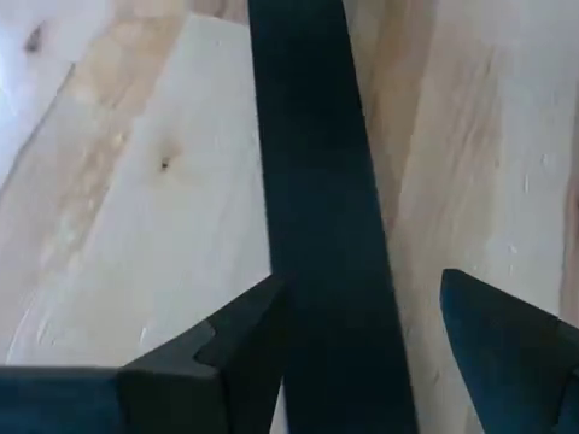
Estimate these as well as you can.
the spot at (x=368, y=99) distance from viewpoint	19 centimetres.
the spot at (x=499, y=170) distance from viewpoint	18 centimetres.
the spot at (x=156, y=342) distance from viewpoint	17 centimetres.
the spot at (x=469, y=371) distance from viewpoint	9 centimetres.
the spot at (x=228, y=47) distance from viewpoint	21 centimetres.
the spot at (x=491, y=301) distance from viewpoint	8 centimetres.
